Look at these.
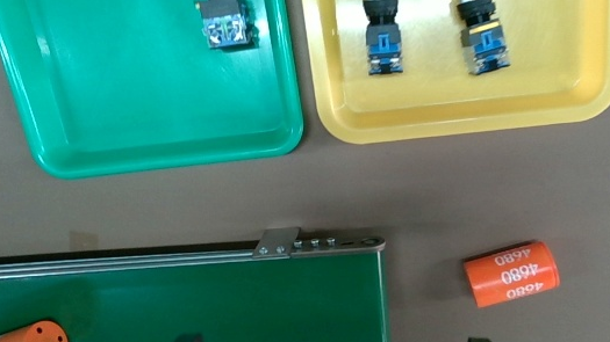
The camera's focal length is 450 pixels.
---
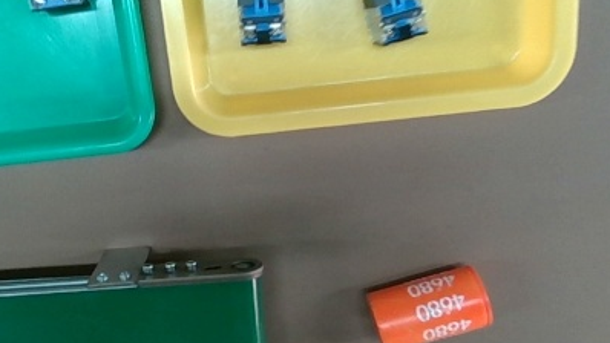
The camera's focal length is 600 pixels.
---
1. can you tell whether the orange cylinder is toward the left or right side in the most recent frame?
right
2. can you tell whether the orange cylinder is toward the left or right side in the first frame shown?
right
